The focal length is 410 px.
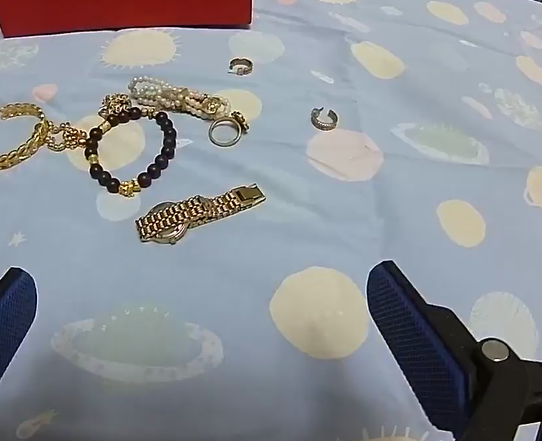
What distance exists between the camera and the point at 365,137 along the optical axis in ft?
0.850

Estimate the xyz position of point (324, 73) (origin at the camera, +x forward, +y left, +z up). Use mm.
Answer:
(296, -43, 110)

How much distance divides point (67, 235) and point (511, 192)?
276 millimetres

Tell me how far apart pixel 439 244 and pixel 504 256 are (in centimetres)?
4.7

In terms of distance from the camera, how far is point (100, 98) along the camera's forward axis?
25.5 centimetres

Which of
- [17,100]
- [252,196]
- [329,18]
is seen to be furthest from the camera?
[329,18]

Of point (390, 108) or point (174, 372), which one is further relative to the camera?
point (390, 108)

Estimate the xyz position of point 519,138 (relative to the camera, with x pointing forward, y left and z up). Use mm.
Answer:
(277, -202, 54)

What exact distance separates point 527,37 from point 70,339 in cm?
53.3

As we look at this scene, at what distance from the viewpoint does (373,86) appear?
29.0cm

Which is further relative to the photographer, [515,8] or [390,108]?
[515,8]

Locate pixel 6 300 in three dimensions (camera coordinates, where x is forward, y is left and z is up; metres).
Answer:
(0.086, 0.065, -0.023)

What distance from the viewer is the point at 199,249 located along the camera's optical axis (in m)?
0.200

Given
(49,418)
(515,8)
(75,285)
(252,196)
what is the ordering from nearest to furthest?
(49,418) → (75,285) → (252,196) → (515,8)

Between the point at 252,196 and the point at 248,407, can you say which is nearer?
the point at 248,407

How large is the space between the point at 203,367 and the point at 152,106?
17.5 cm

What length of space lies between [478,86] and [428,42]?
69mm

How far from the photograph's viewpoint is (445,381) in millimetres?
77

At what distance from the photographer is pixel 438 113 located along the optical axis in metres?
0.281

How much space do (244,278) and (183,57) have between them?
188mm

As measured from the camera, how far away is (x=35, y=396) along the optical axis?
0.477ft

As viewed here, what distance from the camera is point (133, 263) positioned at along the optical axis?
0.191 metres

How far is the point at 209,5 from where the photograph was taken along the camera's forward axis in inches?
11.76
